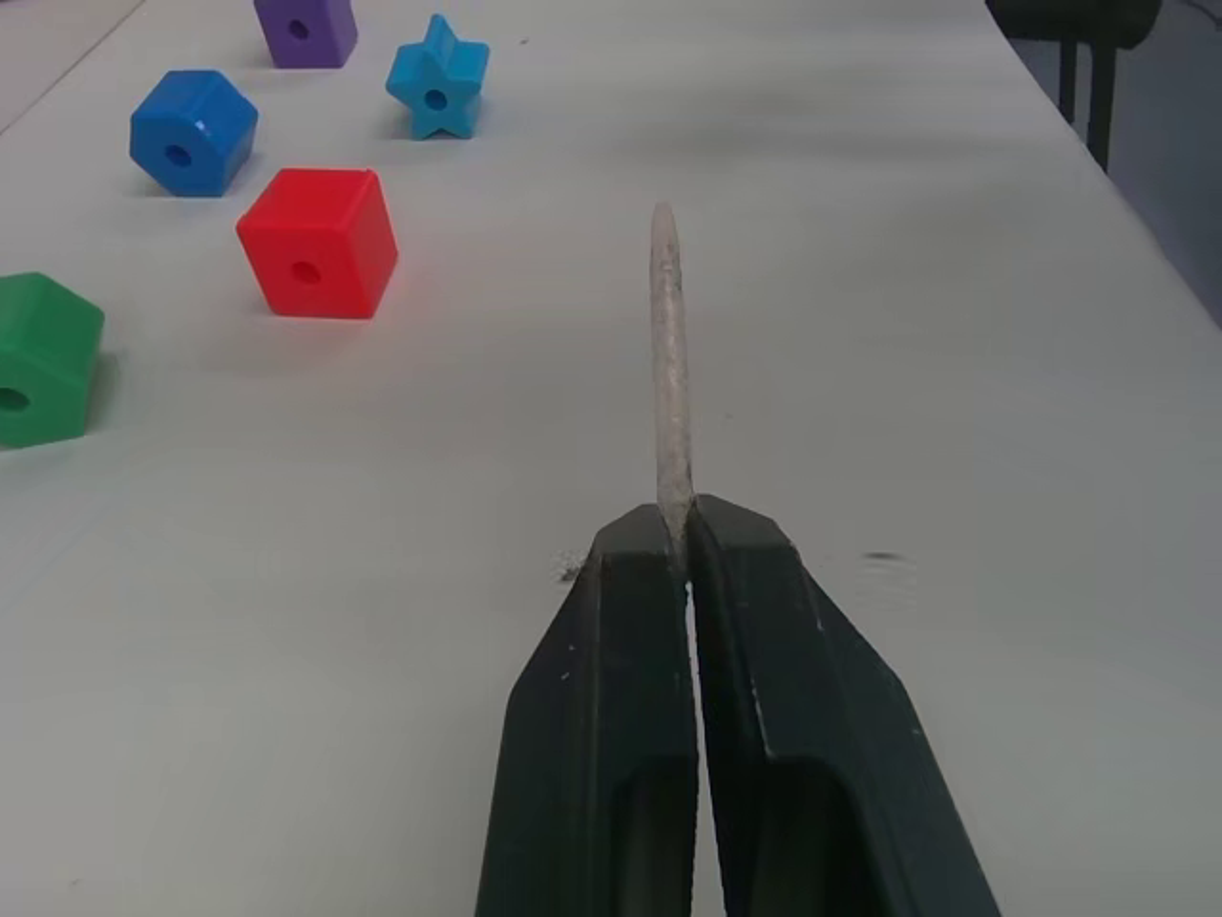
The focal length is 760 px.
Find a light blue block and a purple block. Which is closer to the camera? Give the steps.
Light blue block: at (434, 77), depth ≈ 25.1 cm
Purple block: at (312, 33), depth ≈ 29.6 cm
Depths: 25.1 < 29.6
Closer to the camera: light blue block
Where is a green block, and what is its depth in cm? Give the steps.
Position in the image: (48, 325)
Opposite edges: (52, 281), (52, 440)
Size in the image = 440 − 281 = 159 px
Real size ≈ 3.8 cm
Depth = focal length × real size / size in the image = 760 × 3.8 / 159 = 18.2 cm
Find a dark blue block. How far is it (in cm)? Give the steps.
Position in the image: (193, 128)
Opposite edges: (156, 179), (233, 86)
Size in the image = √((233 − 156)² + (179 − 86)²) = 121 px
Real size ≈ 3.9 cm
Depth = focal length × real size / size in the image = 760 × 3.9 / 121 = 24.5 cm
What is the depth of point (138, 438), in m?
0.184
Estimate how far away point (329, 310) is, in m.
0.207
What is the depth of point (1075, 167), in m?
0.248
